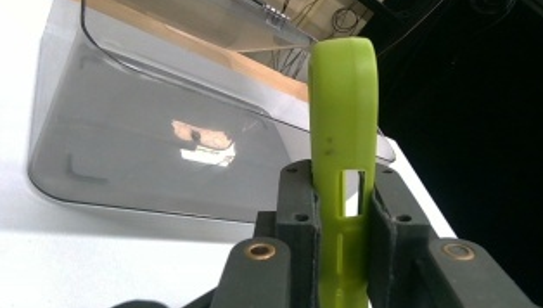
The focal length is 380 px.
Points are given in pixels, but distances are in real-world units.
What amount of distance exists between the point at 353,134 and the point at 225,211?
0.190 meters

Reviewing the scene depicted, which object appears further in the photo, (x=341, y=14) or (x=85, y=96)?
(x=341, y=14)

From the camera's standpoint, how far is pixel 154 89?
17.2cm

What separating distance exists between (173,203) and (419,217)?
188 millimetres

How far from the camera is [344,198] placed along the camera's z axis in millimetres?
89

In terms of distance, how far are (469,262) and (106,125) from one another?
164 millimetres

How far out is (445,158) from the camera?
4.585ft

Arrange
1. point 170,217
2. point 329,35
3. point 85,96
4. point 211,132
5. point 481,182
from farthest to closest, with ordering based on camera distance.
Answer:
point 329,35, point 481,182, point 170,217, point 211,132, point 85,96

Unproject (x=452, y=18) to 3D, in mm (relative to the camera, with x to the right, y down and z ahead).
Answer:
(668, -501, 1354)

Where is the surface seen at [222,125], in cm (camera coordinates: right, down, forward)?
(-2.5, -1.5, 20.0)

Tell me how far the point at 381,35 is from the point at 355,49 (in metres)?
1.438

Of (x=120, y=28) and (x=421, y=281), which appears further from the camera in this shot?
(x=120, y=28)

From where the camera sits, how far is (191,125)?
0.638ft

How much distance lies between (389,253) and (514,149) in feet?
4.492

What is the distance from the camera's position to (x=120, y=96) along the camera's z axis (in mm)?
170

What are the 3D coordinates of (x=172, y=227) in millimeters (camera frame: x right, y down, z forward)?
(-63, 47, 242)

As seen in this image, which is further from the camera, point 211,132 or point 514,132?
point 514,132

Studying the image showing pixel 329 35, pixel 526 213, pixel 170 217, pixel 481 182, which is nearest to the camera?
pixel 170 217

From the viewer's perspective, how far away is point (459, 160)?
4.420ft

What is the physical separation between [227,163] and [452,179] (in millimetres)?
1330

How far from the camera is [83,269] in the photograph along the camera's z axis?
19.2cm

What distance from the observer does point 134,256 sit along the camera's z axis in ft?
0.697

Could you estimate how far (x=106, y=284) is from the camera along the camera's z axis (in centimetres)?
19.3
